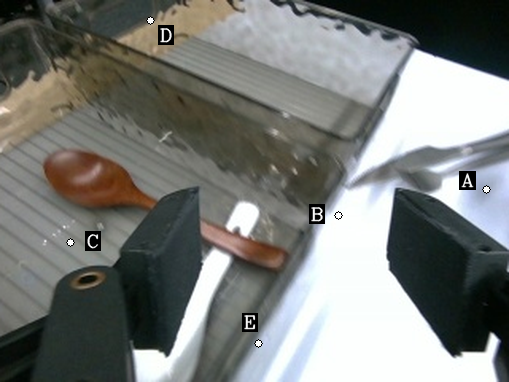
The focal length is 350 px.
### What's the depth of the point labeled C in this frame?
about 23.0 centimeters

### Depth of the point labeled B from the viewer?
about 25.4 centimeters

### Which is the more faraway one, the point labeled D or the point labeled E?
the point labeled D

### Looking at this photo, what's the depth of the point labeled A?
about 27.9 centimeters

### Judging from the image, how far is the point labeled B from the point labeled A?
about 13.4 centimeters

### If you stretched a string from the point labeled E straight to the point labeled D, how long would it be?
about 32.9 centimeters

